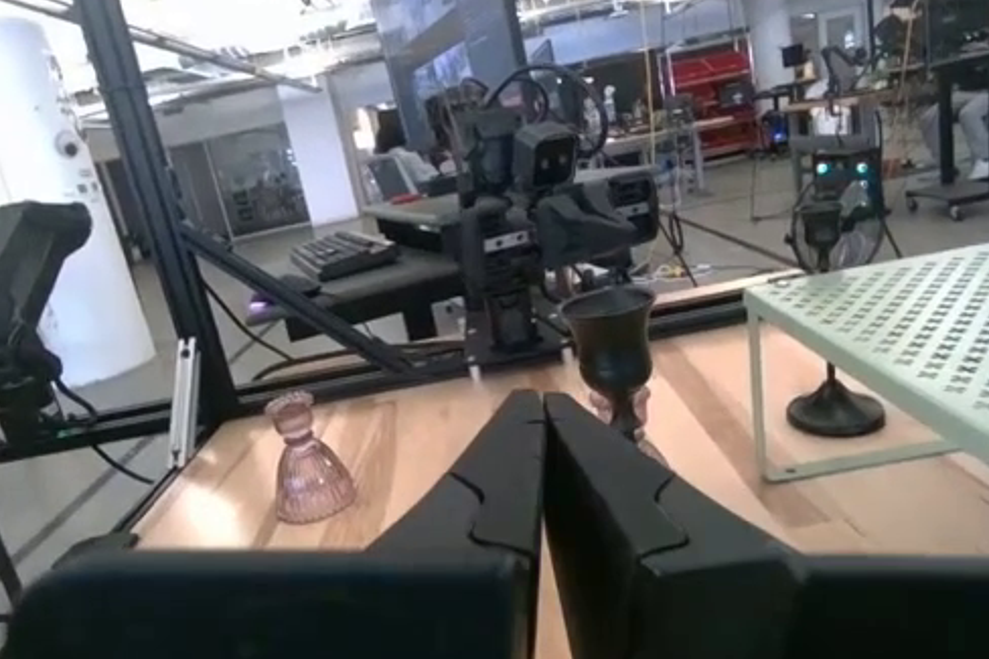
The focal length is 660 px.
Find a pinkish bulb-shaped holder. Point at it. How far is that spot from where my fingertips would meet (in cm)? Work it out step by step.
Where the fingertips would meet: at (546, 419), depth: about 10.9 cm
Pinkish bulb-shaped holder: at (313, 477), depth: about 52.7 cm
Ahead = object depth - fingertip depth = 52.7 - 10.9 = 41.8 cm
Right of the fingertips: about -14.5 cm
Down from the fingertips: about 11.8 cm
Total distance = sqrt(ahead^2 + right^2 + down^2) = sqrt(41.8^2 + (-14.5)^2 + 11.8^2) = 45.8 cm
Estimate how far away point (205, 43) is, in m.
4.24
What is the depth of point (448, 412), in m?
0.67
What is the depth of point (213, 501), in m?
0.58
